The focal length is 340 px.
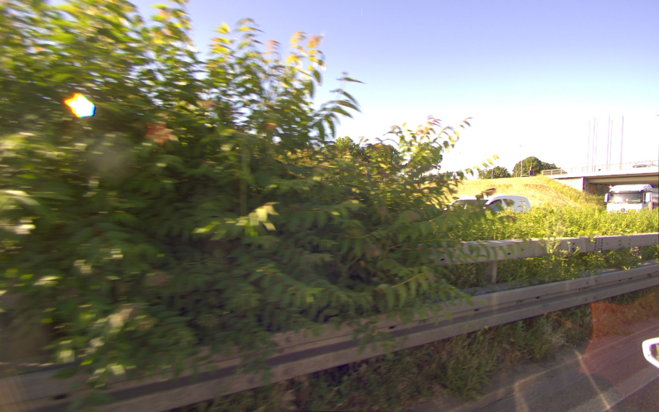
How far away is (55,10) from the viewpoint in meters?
1.07

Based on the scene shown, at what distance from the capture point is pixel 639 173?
50359 millimetres

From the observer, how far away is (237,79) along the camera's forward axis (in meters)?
1.92

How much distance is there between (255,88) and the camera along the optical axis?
2065mm

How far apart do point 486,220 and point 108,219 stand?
2.12 metres

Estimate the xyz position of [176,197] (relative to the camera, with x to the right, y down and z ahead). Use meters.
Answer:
(-0.88, -0.06, 1.93)

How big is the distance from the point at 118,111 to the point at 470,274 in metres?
3.22

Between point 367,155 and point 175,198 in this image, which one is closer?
point 175,198

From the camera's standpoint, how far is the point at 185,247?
6.34 ft

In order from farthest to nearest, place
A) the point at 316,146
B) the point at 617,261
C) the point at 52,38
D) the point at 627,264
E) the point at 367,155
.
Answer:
the point at 617,261, the point at 627,264, the point at 367,155, the point at 316,146, the point at 52,38

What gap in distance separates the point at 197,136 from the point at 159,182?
397mm

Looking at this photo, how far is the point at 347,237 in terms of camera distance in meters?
2.10

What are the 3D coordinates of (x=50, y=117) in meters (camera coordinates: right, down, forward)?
(-1.37, -0.43, 1.65)

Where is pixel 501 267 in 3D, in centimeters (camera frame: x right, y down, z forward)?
(195, 66, 390)

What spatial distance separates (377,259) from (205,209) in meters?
1.21

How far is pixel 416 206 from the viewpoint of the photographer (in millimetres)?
2315

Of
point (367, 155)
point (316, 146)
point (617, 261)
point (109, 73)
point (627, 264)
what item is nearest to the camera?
point (109, 73)

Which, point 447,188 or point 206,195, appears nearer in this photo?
point 206,195

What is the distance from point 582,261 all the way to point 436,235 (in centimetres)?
333

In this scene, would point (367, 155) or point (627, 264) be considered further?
point (627, 264)

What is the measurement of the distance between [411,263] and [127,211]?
172 cm

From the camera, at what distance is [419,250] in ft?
7.43

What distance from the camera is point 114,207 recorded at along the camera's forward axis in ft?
5.35
